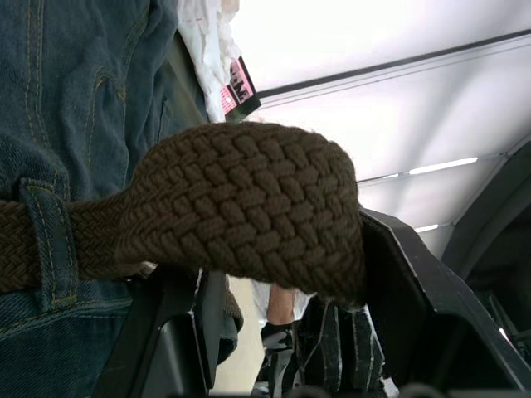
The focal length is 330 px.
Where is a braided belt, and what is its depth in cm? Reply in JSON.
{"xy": [241, 208], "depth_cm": 6.4}
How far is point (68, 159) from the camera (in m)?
0.174
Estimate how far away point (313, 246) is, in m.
0.065
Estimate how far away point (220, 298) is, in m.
0.083
